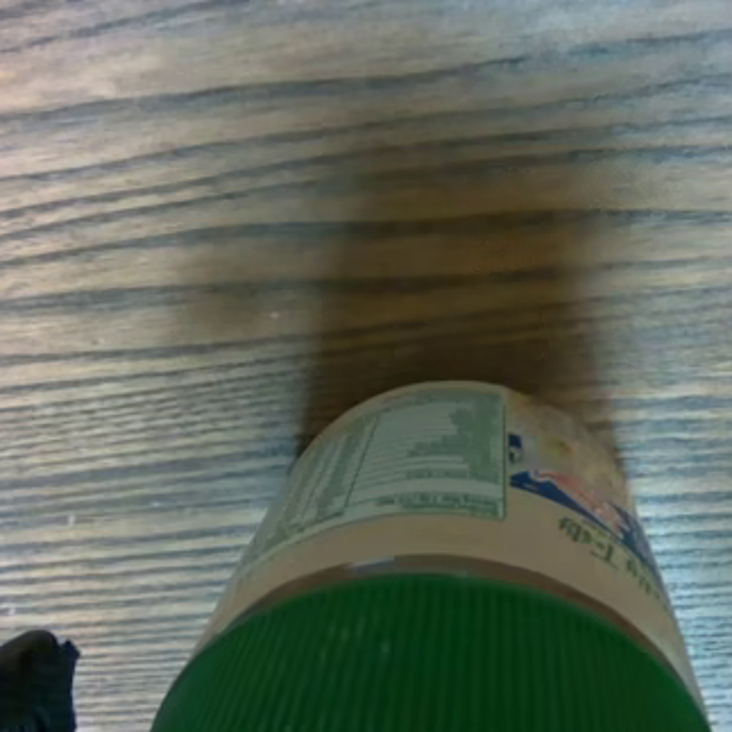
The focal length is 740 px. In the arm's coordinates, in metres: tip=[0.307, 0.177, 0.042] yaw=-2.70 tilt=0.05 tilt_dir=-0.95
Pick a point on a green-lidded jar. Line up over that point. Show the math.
Green-lidded jar: pixel (438, 669)
Where the gripper would land: (463, 490)
Offset right in the picture ≈ -0.001 m
Offset up in the picture ≈ 0.021 m (measured in the arm's xy plane; from this camera angle, the point appears below the landing spot)
Picture right, in the arm's axes = (cos(yaw), sin(yaw)) = (cos(-2.70), sin(-2.70)) = (-0.904, -0.427)
Picture up, in the arm's axes = (-sin(yaw), cos(yaw)) = (0.427, -0.904)
Move = offset right · picture right + offset up · picture up = -0.001 · (-0.904, -0.427) + 0.021 · (0.427, -0.904) = (0.010, -0.019) m
New position = tip + move = (0.307, 0.177) + (0.010, -0.019) = (0.317, 0.158) m
Distance to move = √(0.010² + (-0.019)²) = 0.021 m
Lined up already (within 0.02 m)? 0.021 ≥ 0.02, so no
